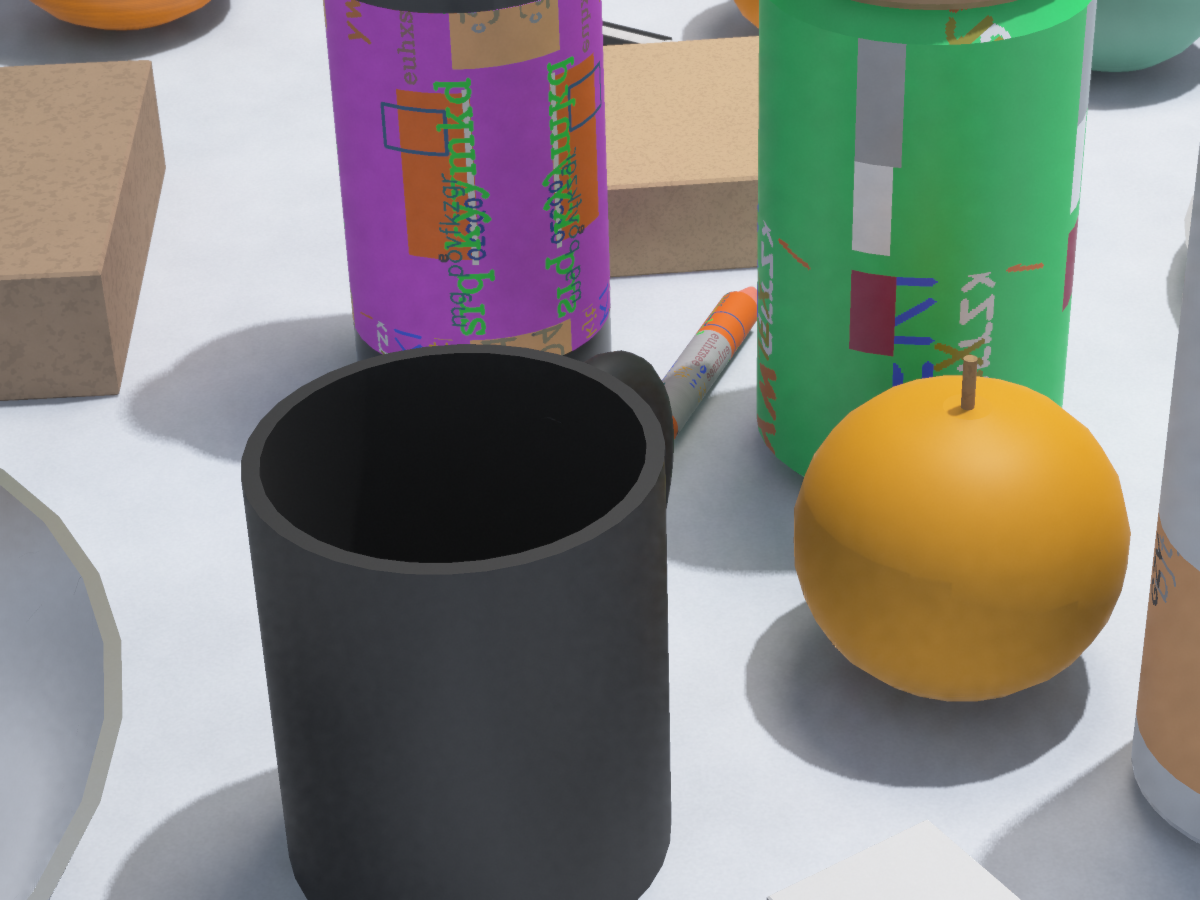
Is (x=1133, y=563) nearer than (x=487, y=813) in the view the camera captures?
No

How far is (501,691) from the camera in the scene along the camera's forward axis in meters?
0.39

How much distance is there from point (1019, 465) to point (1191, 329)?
0.06 metres

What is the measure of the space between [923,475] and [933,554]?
1.4 cm

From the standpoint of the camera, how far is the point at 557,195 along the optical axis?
535 mm

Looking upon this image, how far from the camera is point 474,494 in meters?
0.45

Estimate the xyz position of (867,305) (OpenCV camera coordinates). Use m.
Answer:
(0.053, -0.029, 0.497)

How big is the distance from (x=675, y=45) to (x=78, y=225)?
179 millimetres

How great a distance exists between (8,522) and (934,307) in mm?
183

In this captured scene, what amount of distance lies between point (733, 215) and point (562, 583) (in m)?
0.24

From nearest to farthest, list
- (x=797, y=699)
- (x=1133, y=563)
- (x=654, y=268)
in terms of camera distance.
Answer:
(x=797, y=699) → (x=1133, y=563) → (x=654, y=268)

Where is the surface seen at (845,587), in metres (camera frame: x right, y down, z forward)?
(0.044, 0.025, 0.450)

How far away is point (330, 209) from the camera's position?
2.141ft

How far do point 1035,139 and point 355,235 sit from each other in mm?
154

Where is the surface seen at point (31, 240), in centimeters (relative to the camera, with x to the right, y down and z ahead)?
(-13.0, -4.8, 57.2)

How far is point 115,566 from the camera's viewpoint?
20.43 inches

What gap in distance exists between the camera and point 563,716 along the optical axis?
0.40 m

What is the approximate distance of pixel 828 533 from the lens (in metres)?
0.45

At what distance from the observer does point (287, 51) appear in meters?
0.74

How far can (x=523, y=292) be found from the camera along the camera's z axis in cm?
54.3

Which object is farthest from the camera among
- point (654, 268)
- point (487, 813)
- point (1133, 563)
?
point (654, 268)

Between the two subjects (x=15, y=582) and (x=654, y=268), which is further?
(x=654, y=268)
